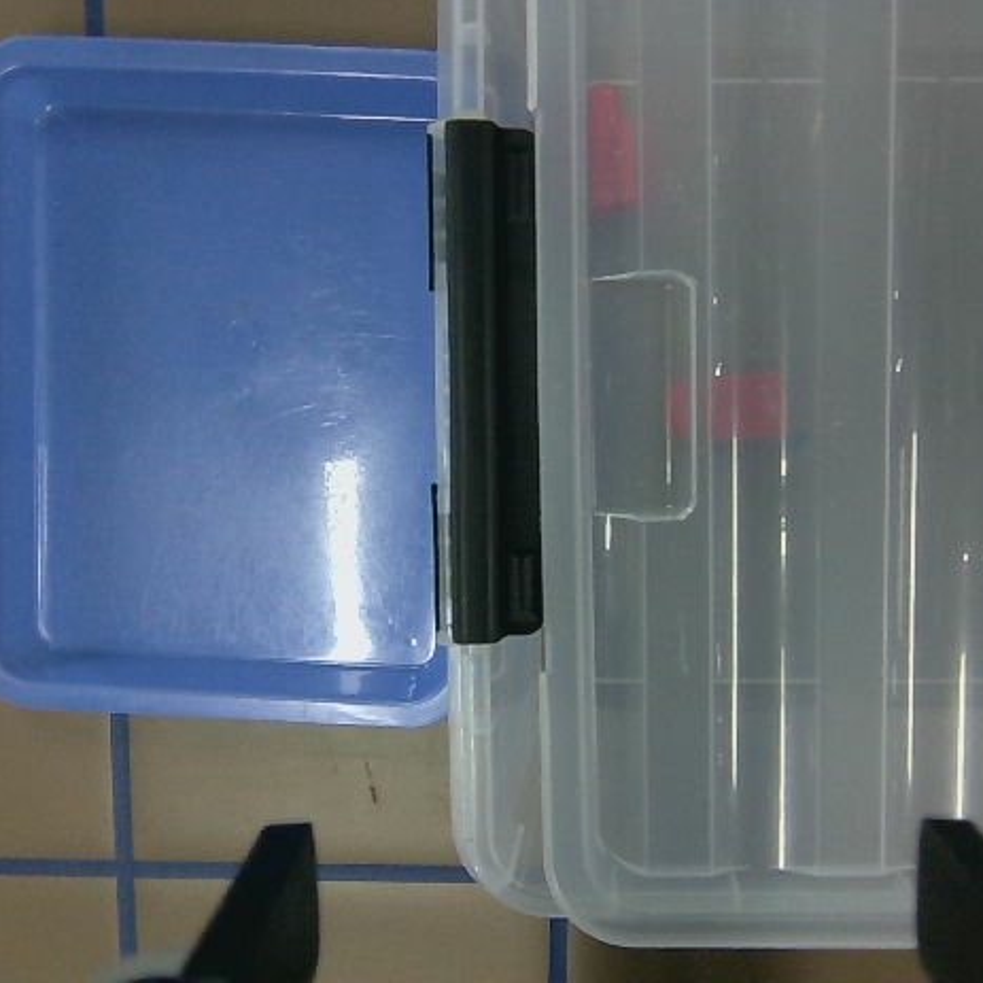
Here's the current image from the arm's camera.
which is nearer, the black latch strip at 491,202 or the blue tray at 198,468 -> the black latch strip
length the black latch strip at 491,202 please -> 174 mm
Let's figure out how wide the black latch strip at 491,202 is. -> 29 mm
